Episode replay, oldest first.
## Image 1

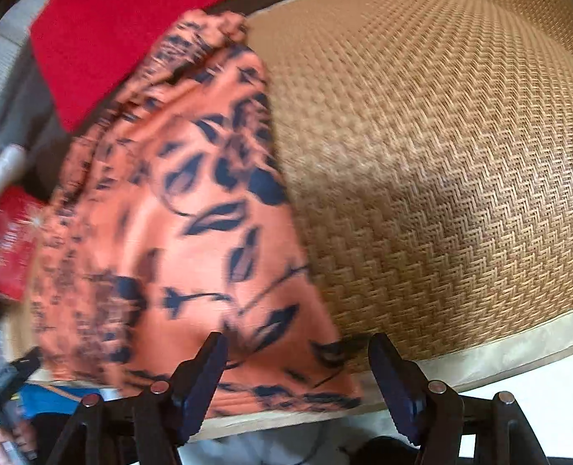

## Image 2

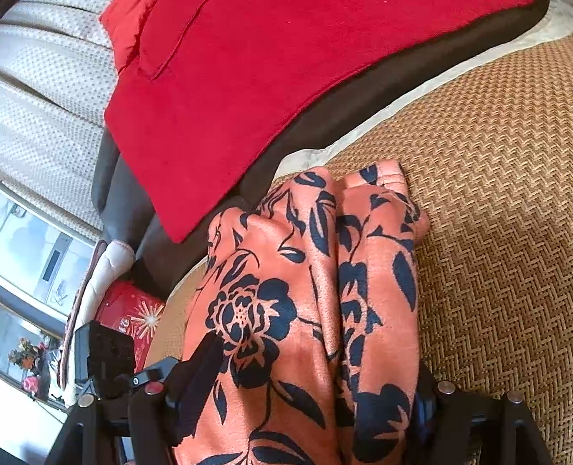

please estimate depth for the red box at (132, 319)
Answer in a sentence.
It's about 643 mm away.
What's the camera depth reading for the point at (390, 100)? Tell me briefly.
262 mm from the camera.
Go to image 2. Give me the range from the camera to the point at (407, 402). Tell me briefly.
Roughly 61 mm.
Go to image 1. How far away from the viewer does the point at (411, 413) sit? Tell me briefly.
Maybe 57 mm.
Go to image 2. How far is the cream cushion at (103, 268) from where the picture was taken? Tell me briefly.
608 mm, roughly.
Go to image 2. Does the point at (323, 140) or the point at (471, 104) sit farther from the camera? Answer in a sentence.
The point at (323, 140) lies farther out.
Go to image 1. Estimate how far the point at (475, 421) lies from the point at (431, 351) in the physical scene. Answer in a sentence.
I'd say 70 mm.
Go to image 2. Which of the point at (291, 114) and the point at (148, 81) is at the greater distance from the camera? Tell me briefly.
The point at (148, 81), I'd say.
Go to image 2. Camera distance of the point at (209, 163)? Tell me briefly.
Looks like 435 mm.
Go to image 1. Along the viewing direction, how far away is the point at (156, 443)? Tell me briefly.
Roughly 41 mm from the viewpoint.
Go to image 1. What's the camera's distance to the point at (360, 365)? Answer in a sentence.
The camera is 126 mm from the point at (360, 365).
